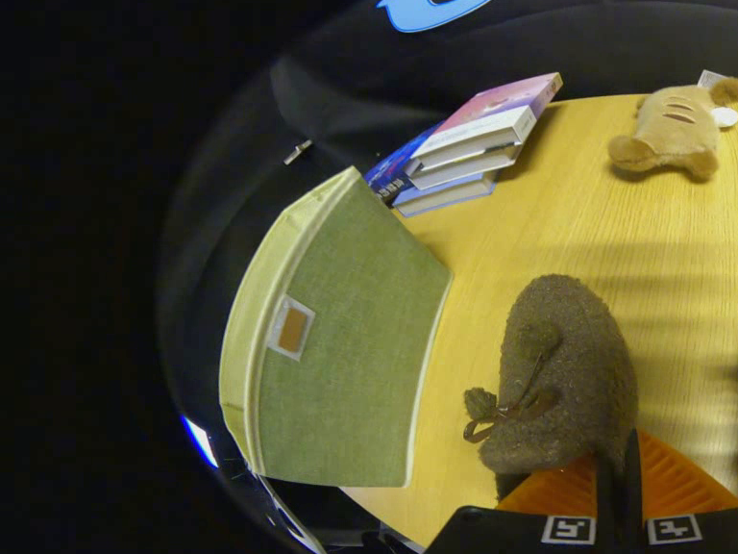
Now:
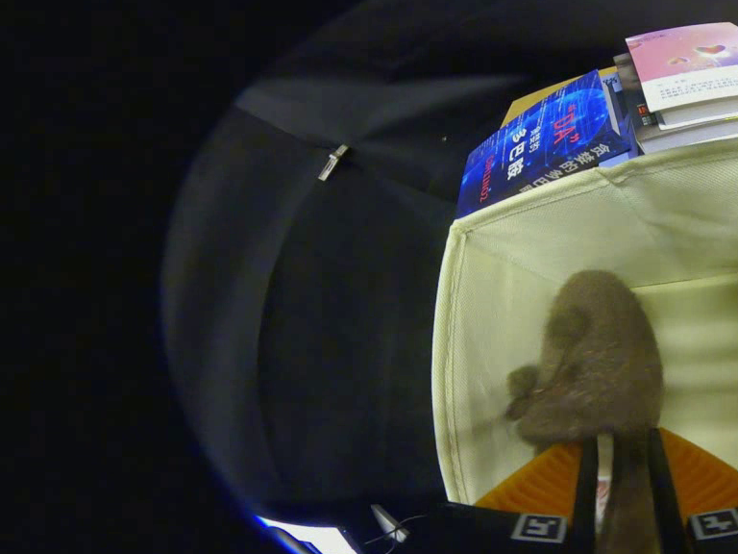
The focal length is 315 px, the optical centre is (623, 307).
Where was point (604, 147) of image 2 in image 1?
[400, 181]
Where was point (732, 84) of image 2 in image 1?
[464, 133]
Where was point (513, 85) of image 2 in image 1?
[432, 120]
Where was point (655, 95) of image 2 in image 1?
[425, 145]
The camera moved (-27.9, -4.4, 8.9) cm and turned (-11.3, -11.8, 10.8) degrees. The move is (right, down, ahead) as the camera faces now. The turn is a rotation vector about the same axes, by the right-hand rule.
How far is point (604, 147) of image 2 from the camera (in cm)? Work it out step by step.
In image 1: (400, 181)
Lens distortion: too large to triangulate
Estimated depth ≈ 27.6 cm
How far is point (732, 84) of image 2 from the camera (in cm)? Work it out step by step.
In image 1: (464, 133)
Lens distortion: too large to triangulate
Estimated depth ≈ 19.5 cm
